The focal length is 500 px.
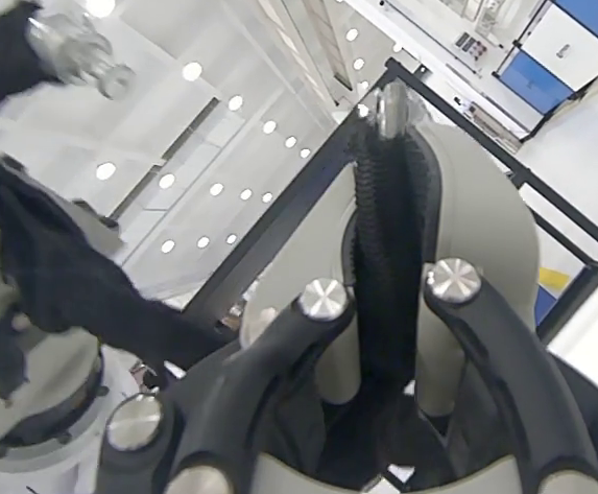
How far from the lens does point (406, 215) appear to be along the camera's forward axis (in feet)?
0.357

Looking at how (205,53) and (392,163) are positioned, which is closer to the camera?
(392,163)

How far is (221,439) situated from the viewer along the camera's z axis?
75 mm

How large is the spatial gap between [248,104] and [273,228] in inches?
243.10

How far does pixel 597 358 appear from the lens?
1.473 feet

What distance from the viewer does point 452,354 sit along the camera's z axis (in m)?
0.090

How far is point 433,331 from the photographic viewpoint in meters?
0.091

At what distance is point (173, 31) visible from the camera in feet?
17.400

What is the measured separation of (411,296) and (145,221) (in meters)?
7.234

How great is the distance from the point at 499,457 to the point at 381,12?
475.5 cm

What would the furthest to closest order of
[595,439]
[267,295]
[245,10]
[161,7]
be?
[245,10] > [161,7] > [267,295] > [595,439]

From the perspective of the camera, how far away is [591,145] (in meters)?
3.627

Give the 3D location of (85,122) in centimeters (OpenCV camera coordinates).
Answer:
(-217.0, -124.9, 535.7)

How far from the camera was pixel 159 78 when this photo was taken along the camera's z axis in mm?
5607

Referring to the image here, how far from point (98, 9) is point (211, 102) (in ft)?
7.537

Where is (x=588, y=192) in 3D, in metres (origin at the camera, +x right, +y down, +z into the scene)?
(1.843, -0.312, 2.972)

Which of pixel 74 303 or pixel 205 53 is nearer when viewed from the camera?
pixel 74 303

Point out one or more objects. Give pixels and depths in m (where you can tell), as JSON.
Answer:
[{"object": "key", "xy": [390, 108], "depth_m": 0.106}, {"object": "lock", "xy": [73, 48]}]
